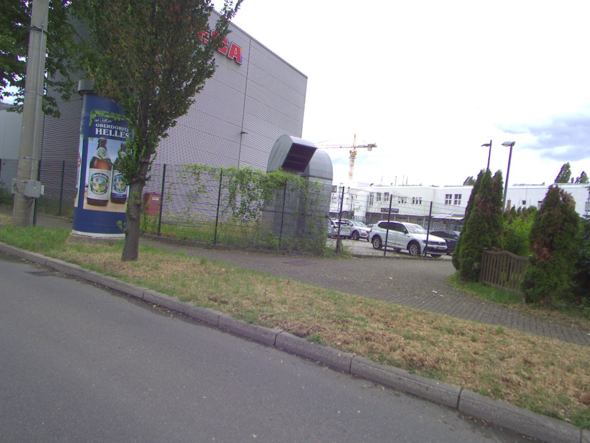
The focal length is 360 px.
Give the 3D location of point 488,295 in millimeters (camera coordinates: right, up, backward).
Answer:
(4835, -1766, -8821)

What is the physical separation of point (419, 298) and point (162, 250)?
780 centimetres

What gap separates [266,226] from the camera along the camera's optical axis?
1263 centimetres

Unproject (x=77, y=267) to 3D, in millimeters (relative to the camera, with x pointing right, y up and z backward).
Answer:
(-4388, -893, -7539)

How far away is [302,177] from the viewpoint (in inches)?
594

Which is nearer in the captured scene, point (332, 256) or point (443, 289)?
point (443, 289)

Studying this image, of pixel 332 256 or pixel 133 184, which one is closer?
pixel 133 184

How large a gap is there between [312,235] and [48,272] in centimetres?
840

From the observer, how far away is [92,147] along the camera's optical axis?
9869mm

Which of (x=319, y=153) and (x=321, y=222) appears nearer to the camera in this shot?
(x=321, y=222)

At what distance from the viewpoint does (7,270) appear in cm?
738

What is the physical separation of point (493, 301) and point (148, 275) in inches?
301

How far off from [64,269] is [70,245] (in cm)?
223

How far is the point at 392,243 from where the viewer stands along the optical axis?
19240 mm

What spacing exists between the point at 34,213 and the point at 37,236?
6.40 feet

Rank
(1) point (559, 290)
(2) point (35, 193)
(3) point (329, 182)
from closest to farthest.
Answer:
1. (1) point (559, 290)
2. (2) point (35, 193)
3. (3) point (329, 182)

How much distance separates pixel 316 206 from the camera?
44.6ft

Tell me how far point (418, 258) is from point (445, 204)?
2568 inches

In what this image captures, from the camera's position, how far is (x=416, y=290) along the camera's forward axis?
8.94 metres

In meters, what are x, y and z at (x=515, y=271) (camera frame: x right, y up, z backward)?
(5.45, -1.19, -8.73)

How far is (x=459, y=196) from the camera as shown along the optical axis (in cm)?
7295

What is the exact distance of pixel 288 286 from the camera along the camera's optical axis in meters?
7.32

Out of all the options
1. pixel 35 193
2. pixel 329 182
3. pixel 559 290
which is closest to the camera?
pixel 559 290
